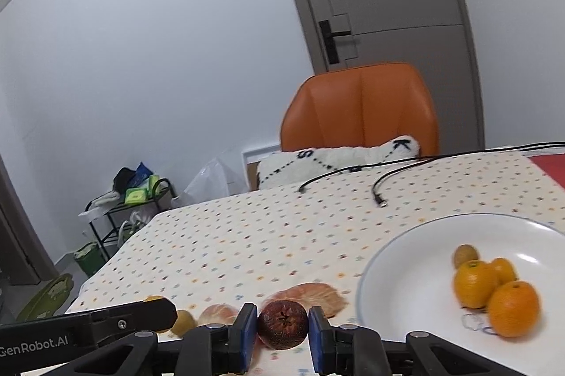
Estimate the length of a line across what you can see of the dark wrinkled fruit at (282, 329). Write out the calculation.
Real span ≈ 2.0 cm
Edges: (282, 300), (282, 349)
Span in pixels = 349 − 300 = 49 px
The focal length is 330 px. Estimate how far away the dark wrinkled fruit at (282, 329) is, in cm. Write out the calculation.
Depth = focal length × real span ÷ span in pixels = 330 × 2.0 ÷ 49 = 13.5 cm
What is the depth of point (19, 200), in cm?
204.1
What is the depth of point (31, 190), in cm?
213.6
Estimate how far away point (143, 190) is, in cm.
182.3
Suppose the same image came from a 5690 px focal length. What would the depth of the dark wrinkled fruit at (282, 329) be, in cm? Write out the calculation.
Depth = focal length × real span ÷ span in pixels = 5690 × 2.0 ÷ 49 = 232.2 cm
